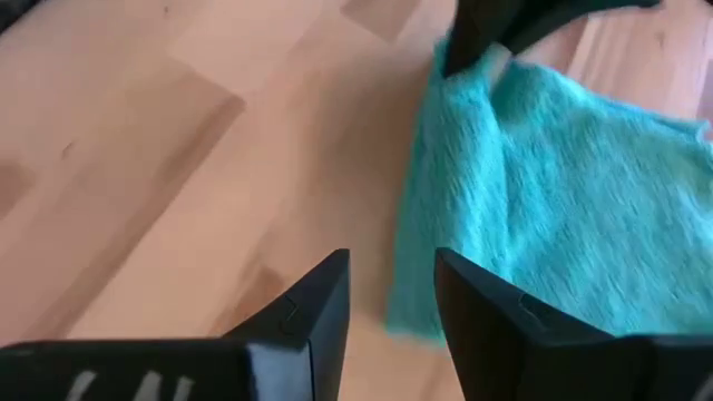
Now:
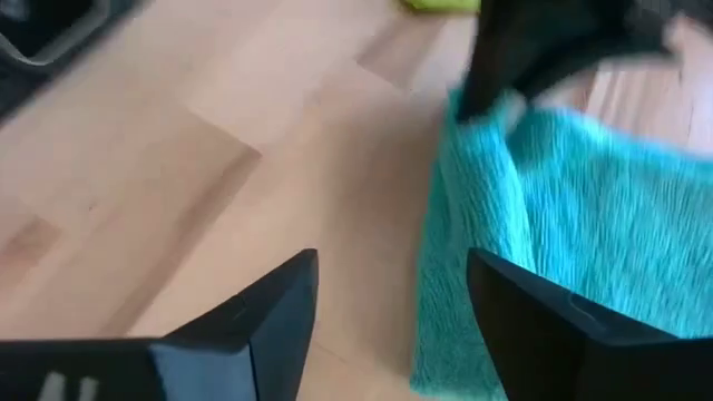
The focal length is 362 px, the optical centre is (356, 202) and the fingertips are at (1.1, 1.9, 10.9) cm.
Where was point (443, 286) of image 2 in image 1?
[422, 234]
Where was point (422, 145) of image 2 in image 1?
[407, 99]
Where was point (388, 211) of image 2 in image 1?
[371, 161]
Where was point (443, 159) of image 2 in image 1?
[427, 114]
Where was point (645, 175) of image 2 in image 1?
[619, 133]
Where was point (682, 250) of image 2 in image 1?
[650, 207]
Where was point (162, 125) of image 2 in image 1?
[141, 71]
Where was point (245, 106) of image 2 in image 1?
[229, 53]
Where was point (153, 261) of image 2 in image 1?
[134, 209]
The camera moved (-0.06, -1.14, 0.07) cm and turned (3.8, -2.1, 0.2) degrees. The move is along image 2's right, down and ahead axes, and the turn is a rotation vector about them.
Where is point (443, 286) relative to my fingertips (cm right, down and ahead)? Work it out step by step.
In image 1: (422, 234)
Lens distortion: small
Corrected for the turn = (422, 234) rotated by (-3.8, 2.1, -0.2) degrees = (437, 258)
Parallax in y = 258 - 286 = -28 px
Pixels from centre = 258 - 202 = 56 px
Depth = (focal length * move down - pixels from centre * move ahead) / parallax = (362 * (-1.14) - 56 * 0.07) / (-28) = (-412.68 - 3.92) / (-28) = -416.6 / (-28) = 14.9 cm
Right of the camera = (x - centre x) * depth / focal length = (443 - 356) * 14.9 / 362 = 3.6 cm
Down from the camera = (y - centre y) * depth / focal length = (286 - 202) * 14.9 / 362 = 3.5 cm
From the fingertips = (right, down, depth) - fingertips = (3.6, 3.5, 14.9) - (1.1, 1.9, 10.9) = (2.5, 1.6, 4.0) cm
Between the fingers? no
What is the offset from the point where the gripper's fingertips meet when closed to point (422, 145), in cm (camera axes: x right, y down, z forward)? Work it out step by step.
In image 1: (407, 99)
Lens distortion: small
Corrected for the turn = (407, 99) rotated by (-3.8, 2.1, -0.2) degrees = (419, 124)
Parallax in y = 124 - 145 = -21 px
Pixels from centre = 124 - 202 = -78 px
Depth = (focal length * move down - pixels from centre * move ahead) / parallax = (362 * (-1.14) - (-78) * 0.07) / (-21) = (-412.68 - (-5.46)) / (-21) = -407.22 / (-21) = 19.4 cm
Right of the camera = (x - centre x) * depth / focal length = (422 - 356) * 19.4 / 362 = 3.5 cm
Down from the camera = (y - centre y) * depth / focal length = (145 - 202) * 19.4 / 362 = -3.1 cm
From the fingertips = (right, down, depth) - fingertips = (3.5, -3.1, 19.4) - (1.1, 1.9, 10.9) = (2.4, -5.0, 8.5) cm
Between the fingers? no
